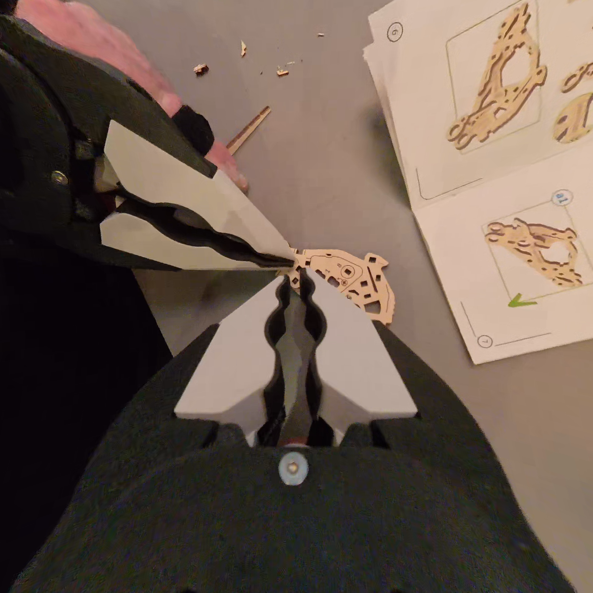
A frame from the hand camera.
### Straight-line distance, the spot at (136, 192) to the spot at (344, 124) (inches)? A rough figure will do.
5in

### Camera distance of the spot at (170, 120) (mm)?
101mm

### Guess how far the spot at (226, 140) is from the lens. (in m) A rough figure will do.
0.19m

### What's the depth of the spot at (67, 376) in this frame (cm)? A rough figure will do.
18cm

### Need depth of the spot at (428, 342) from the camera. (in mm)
136mm

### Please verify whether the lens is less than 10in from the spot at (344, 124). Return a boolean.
True

